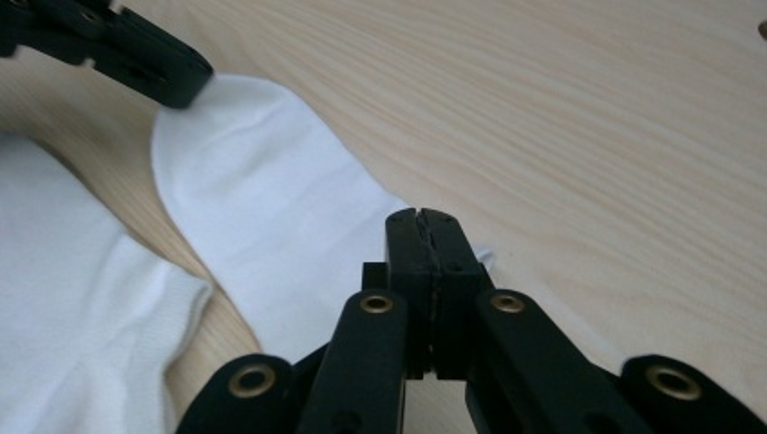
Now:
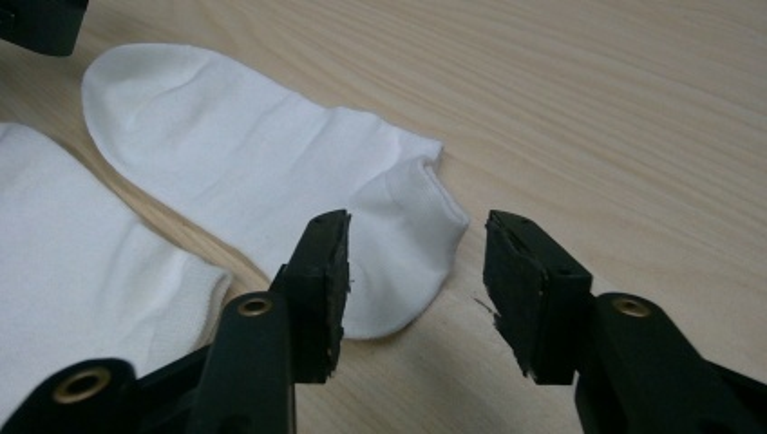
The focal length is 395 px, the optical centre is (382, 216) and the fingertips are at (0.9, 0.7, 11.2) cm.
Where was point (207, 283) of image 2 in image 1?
[188, 294]
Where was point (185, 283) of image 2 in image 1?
[167, 293]
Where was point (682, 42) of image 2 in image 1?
[647, 77]
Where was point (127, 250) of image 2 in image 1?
[114, 259]
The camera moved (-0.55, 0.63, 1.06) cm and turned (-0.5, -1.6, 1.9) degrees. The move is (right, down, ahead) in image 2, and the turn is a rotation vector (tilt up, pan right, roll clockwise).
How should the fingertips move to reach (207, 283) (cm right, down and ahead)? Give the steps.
Same point in image 1: (188, 294)
Lens distortion: small
With the camera's turn undone = (188, 294) rotated by (0.5, 1.6, -1.9) degrees = (204, 296)
Shift in y = 296 − 283 = 13 px
Pixels from centre = 296 − 216 = 80 px
Depth = (focal length × move down − pixels from centre × move ahead) ÷ shift = (395 × 0.63 − 80 × 1.06) ÷ 13 = (248.85 − 84.8) ÷ 13 = 164.05 ÷ 13 = 12.6 cm
Right of the camera = (x − centre x) × depth ÷ focal length = (207 − 382) × 12.6 ÷ 395 = -5.6 cm
Down from the camera = (y − centre y) × depth ÷ focal length = (283 − 216) × 12.6 ÷ 395 = 2.1 cm
From the fingertips = (right, down, depth) − fingertips = (-5.6, 2.1, 12.6) − (0.9, 0.7, 11.2) = (-6.5, 1.4, 1.4) cm
Between the fingers? no
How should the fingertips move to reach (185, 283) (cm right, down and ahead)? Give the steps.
Same point in image 1: (167, 293)
Lens distortion: small, but the parallax is too slight for a reliable depth
Depth by eye ≈ 13.6 cm
Right of the camera = (x − centre x) × depth ÷ focal length = (185 − 382) × 13.6 ÷ 395 = -6.8 cm
Down from the camera = (y − centre y) × depth ÷ focal length = (283 − 216) × 13.6 ÷ 395 = 2.3 cm
From the fingertips = (right, down, depth) − fingertips = (-6.8, 2.3, 13.6) − (0.9, 0.7, 11.2) = (-7.7, 1.6, 2.4) cm
Between the fingers? no
